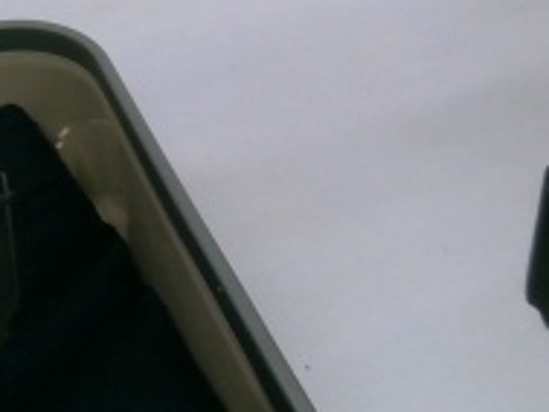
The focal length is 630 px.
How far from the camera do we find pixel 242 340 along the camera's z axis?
15.9 centimetres

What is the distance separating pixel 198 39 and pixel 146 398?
0.817 feet

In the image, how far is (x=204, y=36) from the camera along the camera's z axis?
0.368 meters

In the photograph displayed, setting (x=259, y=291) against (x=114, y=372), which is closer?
(x=114, y=372)

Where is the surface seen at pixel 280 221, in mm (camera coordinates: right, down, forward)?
(2, 7, 289)

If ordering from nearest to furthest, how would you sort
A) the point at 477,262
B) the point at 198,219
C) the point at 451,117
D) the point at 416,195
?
1. the point at 198,219
2. the point at 477,262
3. the point at 416,195
4. the point at 451,117

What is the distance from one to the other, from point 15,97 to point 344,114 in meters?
0.170

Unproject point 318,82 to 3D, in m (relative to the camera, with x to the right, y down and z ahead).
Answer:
(0.023, -0.069, 0.351)

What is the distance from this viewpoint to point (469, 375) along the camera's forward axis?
25.2 centimetres

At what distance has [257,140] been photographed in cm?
31.9

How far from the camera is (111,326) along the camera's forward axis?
19.9 centimetres

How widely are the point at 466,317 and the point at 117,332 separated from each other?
0.475ft

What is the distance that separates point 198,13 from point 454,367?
25.0 centimetres

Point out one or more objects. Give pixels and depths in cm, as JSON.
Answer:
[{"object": "garment", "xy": [88, 398], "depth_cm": 17.4}]

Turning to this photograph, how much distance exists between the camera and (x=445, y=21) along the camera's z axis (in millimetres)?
397

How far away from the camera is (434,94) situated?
0.353 m

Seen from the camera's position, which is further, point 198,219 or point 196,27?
point 196,27

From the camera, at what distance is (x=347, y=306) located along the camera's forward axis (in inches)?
10.46
